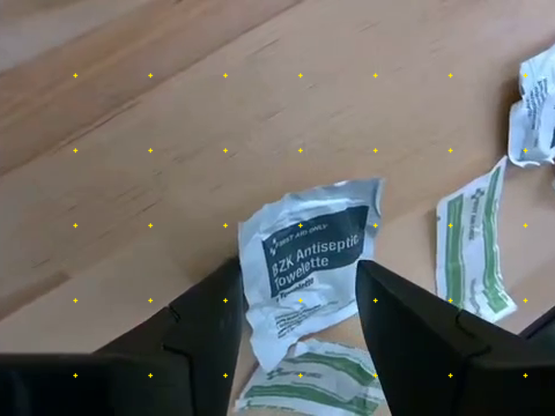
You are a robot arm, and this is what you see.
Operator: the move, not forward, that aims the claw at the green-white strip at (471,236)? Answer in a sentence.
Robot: Aligning the claw with the green-white strip at (471,236) in the gripper frame takes 6 cm right and 0 cm up.
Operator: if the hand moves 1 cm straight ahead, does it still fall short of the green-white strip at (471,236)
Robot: Yes.
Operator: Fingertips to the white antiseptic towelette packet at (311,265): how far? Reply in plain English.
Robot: Distance from the fingertips to the white antiseptic towelette packet at (311,265): 1 cm.
